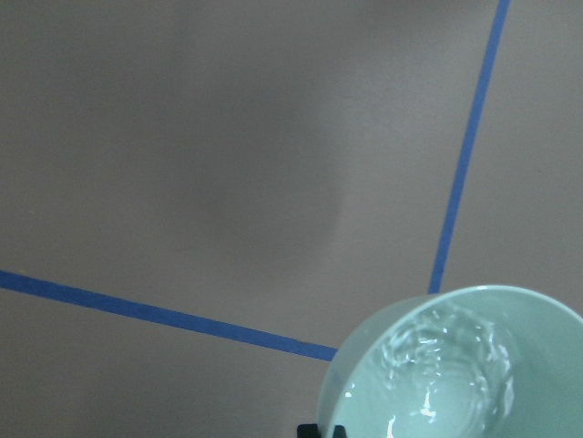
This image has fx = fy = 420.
Where along the depth axis is the point at column 567, row 228, counting from the camera? around 0.357 m
is the point at column 98, row 328 further away than 0.5 m from cam no
I'd like the distance from the camera to the point at column 271, row 210. around 0.289 m
